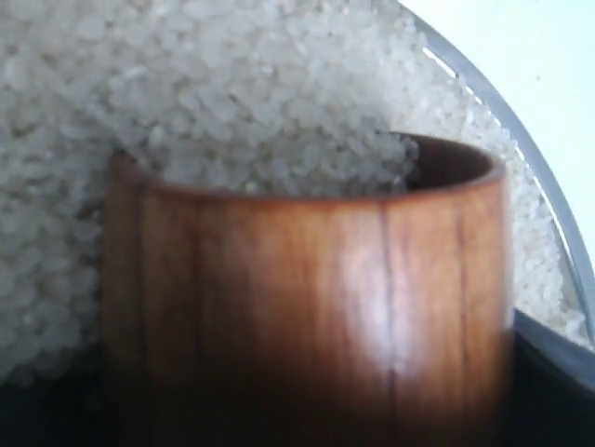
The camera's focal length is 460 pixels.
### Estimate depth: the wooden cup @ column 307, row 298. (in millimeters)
About 61 mm from the camera.

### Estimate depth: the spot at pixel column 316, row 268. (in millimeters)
About 61 mm from the camera.

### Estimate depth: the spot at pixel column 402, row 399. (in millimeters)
About 66 mm from the camera.

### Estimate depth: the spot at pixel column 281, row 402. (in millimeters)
About 63 mm from the camera.

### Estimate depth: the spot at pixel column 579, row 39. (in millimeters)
About 194 mm from the camera.

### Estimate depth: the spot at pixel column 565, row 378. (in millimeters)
About 73 mm from the camera.

